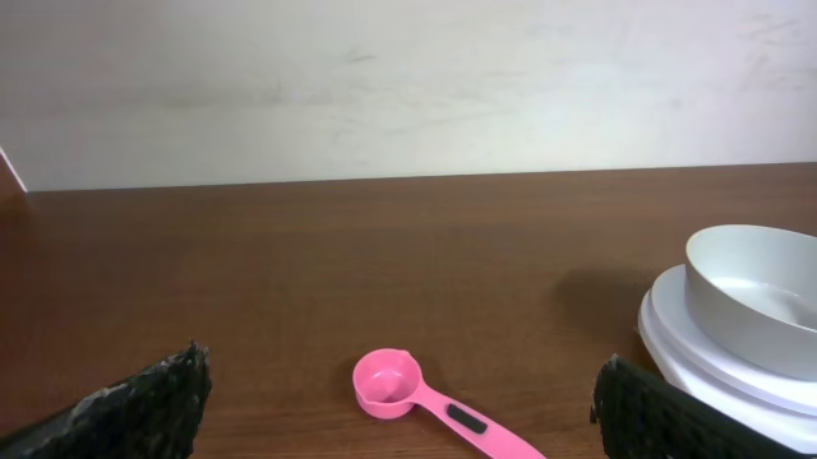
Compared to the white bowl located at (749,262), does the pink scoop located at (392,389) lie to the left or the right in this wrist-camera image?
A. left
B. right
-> A.
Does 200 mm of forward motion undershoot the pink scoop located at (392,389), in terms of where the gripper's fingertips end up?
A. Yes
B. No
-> B.
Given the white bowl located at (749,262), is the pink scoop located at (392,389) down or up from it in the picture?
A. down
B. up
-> A.
